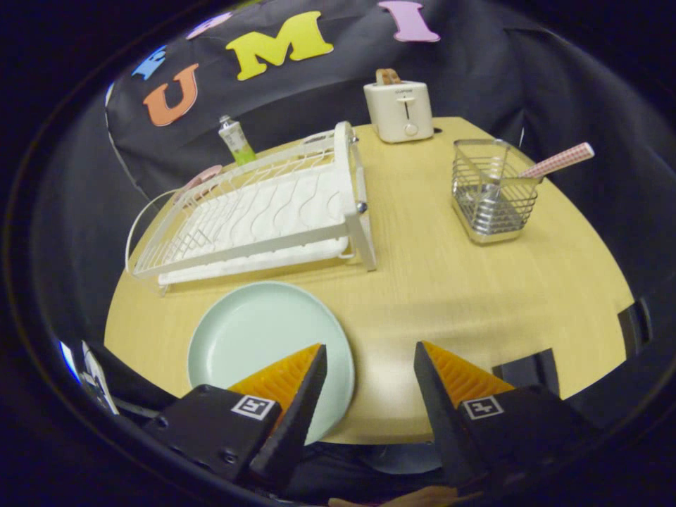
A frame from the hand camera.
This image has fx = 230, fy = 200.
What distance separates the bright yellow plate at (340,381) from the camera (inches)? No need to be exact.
Not in view
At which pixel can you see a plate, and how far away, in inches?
(255,338), 8 in
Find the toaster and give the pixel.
(399,109)
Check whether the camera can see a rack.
Yes
